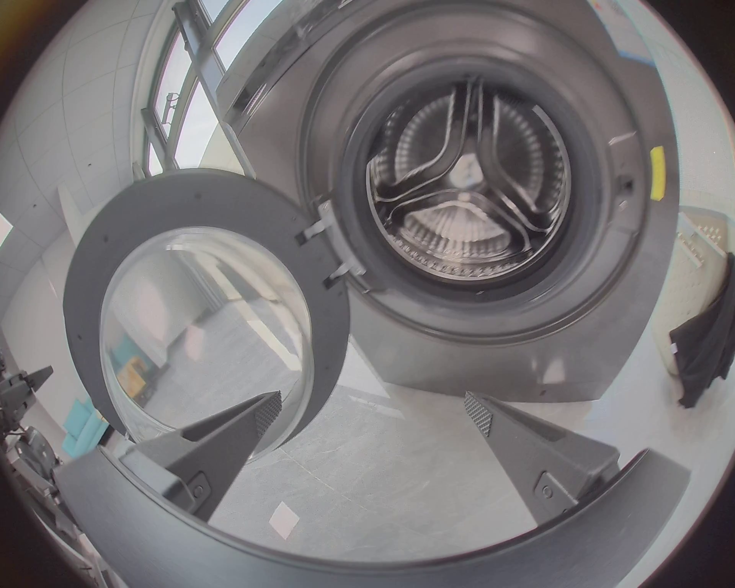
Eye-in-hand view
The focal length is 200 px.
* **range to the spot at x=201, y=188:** 17.0 cm
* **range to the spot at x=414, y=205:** 50.0 cm
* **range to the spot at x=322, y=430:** 53.0 cm
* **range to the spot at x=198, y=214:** 17.5 cm
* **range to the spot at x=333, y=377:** 31.5 cm
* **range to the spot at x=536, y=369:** 27.6 cm
